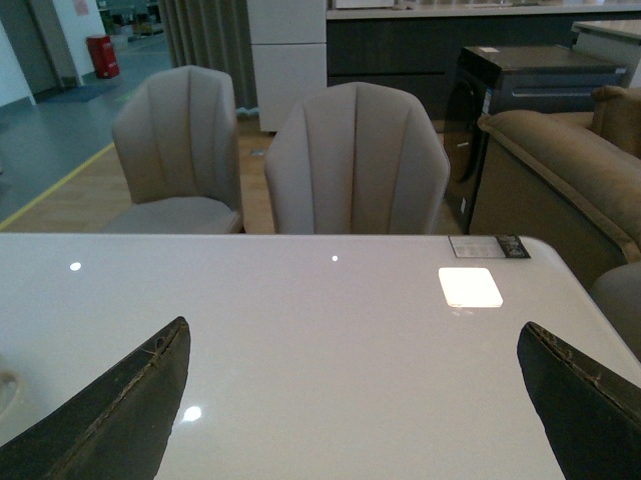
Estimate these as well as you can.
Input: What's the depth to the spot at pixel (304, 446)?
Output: 45.3 centimetres
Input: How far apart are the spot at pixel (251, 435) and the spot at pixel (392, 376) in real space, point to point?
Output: 19.4 centimetres
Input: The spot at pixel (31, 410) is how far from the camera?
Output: 46.3 centimetres
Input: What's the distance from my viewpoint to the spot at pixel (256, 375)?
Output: 53.4 centimetres
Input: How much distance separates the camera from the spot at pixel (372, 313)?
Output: 63.3 centimetres
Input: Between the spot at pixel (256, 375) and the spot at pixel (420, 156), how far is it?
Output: 65.2 centimetres
